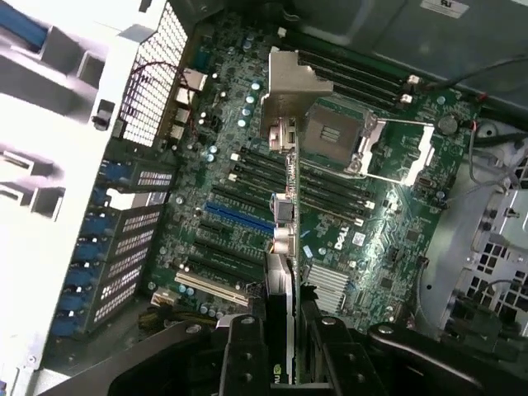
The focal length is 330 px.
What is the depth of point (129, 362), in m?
0.08
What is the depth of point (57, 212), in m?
0.35
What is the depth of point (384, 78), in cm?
34.3
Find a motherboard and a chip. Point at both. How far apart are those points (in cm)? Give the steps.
Motherboard: at (371, 214), depth ≈ 35.0 cm
Chip: at (332, 132), depth ≈ 34.8 cm
Offset in the image plane ≈ 9.7 cm
Depth offset = 35.0 − 34.8 = 0.2 cm
Straight-line distance = √(offset in the image plane² + depth offset²) = √(9.7² + 0.2²) = 9.7 cm
